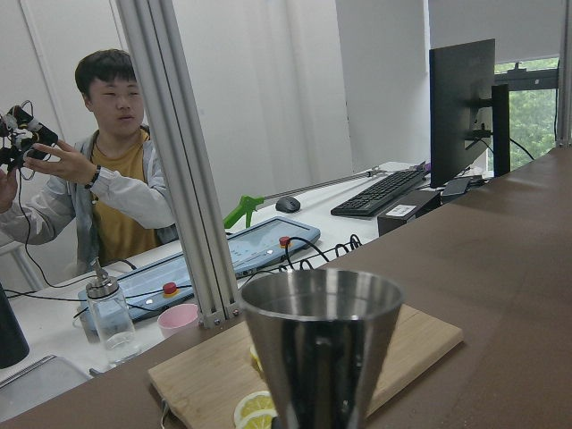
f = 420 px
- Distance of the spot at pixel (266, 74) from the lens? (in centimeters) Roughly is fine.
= 276
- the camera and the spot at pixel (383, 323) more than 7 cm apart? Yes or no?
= Yes
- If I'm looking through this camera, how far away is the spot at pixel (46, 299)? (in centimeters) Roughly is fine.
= 107
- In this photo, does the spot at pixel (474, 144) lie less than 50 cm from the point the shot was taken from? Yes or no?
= No
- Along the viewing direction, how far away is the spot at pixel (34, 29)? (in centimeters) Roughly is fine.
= 203
